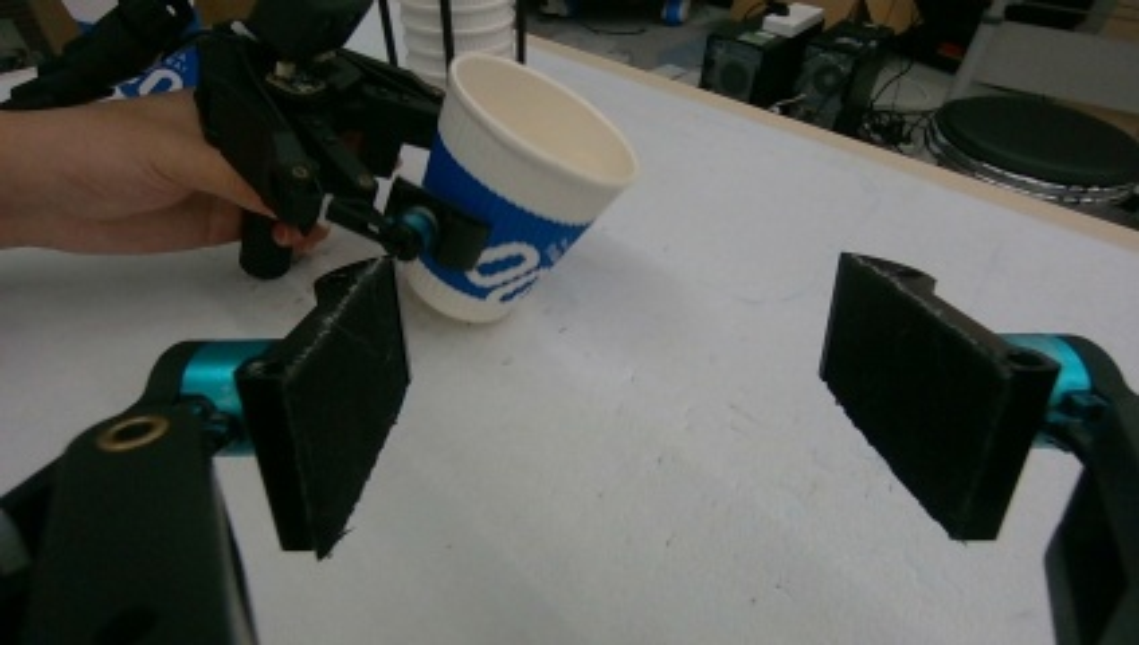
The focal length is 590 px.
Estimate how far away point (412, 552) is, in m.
0.20
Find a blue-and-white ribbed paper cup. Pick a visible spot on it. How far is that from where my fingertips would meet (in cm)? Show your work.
Where the fingertips would meet: pixel (615, 355), depth ≈ 11.2 cm
Blue-and-white ribbed paper cup: pixel (533, 162), depth ≈ 20.6 cm
Forward = object depth − fingertip depth = 20.6 − 11.2 = 9.4 cm
Right of the fingertips ≈ -2.1 cm
Down from the fingertips ≈ -6.2 cm
Straight-line distance = √(forward² + right² + down²) = √(9.4² + (-2.1)² + (-6.2)²) = 11.5 cm
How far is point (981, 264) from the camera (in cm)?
32.6
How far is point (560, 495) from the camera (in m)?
0.21
